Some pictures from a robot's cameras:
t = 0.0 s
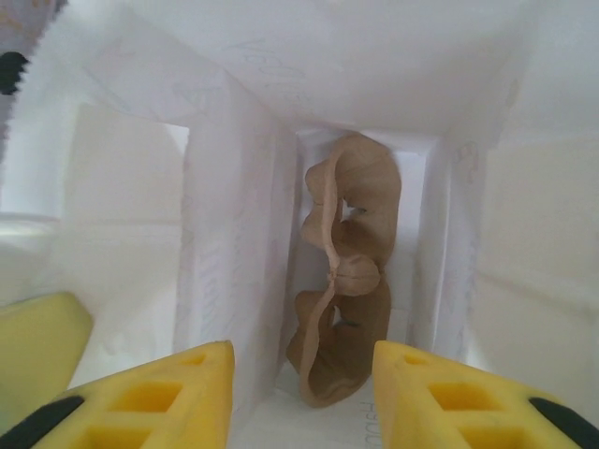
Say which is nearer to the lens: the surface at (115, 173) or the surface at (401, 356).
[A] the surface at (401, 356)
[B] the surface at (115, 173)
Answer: A
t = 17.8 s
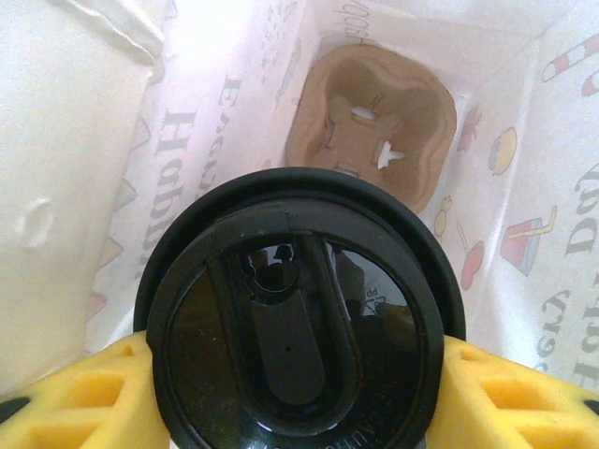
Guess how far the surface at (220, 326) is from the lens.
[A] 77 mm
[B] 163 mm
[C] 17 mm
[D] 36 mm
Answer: A
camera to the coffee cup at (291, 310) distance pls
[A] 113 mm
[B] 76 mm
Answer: B
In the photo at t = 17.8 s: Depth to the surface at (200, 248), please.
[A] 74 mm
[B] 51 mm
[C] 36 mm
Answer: A
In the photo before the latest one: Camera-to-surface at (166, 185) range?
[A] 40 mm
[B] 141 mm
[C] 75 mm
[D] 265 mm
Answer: B
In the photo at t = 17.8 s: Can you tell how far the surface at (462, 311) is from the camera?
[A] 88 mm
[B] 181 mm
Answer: A
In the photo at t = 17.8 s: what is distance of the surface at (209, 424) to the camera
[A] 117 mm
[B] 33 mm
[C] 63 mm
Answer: C
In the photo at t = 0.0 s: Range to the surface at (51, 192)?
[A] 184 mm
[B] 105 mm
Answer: B
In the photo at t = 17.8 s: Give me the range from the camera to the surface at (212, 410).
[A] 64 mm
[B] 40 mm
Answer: A
